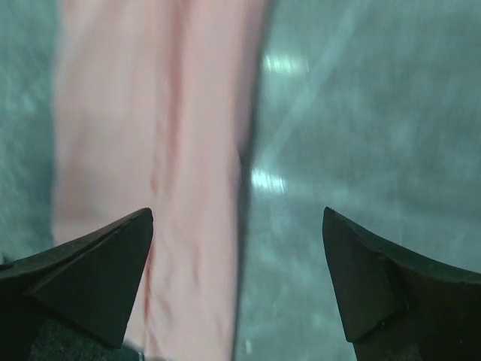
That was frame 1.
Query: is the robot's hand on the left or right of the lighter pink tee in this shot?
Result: Right
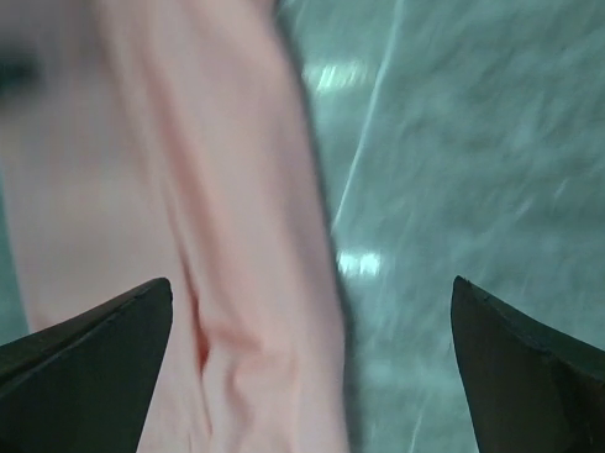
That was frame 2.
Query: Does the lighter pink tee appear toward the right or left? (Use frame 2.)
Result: Left
